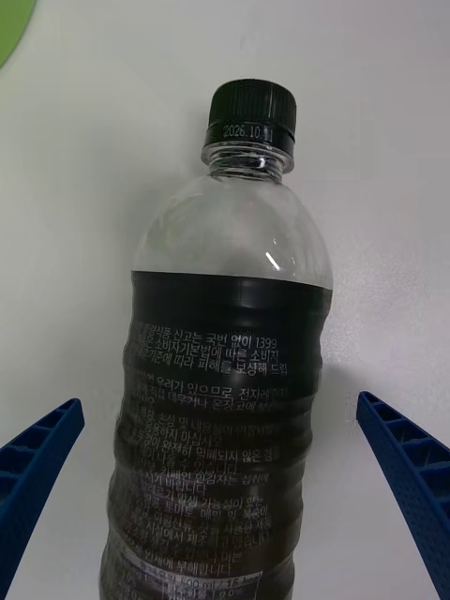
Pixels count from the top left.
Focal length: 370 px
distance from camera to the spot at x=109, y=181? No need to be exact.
about 17 cm

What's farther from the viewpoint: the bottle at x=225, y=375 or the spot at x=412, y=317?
the spot at x=412, y=317

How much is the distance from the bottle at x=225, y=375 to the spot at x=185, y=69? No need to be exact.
about 14 cm

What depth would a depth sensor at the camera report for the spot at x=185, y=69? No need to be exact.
about 16 cm

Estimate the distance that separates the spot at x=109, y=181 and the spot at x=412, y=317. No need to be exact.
about 15 cm

